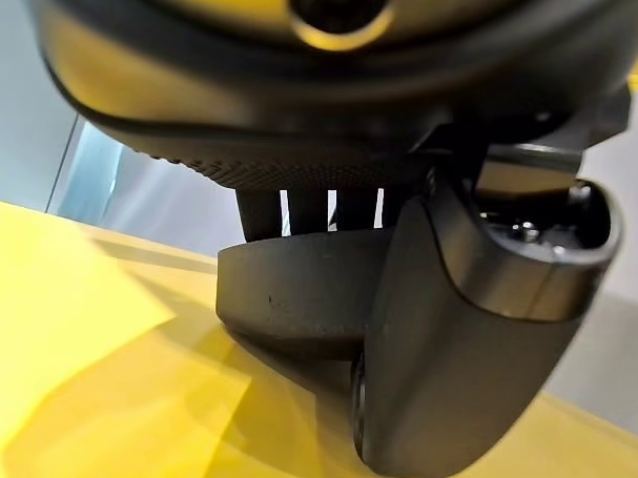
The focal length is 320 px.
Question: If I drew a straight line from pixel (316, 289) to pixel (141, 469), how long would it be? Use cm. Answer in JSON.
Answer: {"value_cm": 5.8}

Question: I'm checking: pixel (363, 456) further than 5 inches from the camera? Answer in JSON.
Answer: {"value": false}

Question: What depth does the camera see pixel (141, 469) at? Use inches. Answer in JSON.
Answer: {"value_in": 2.4}

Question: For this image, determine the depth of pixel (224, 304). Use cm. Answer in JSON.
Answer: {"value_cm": 13.7}

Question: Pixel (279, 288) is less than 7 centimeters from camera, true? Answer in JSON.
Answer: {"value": false}

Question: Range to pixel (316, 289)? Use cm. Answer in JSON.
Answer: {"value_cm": 10.0}

